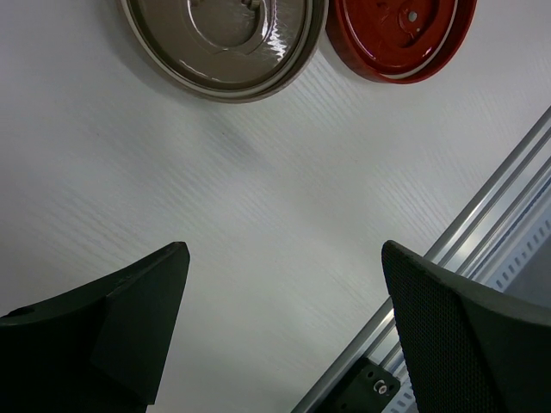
- Suppose a pointer is wrongly resting on the grey-brown lid at (234,51) instead of the red lid at (391,40). To fix it, should it slide left or right in the picture?
- Right.
- If the wrist camera were aimed at the grey-brown lid at (234,51), which way should it pan to aim at the red lid at (391,40), right or left?
- Right.
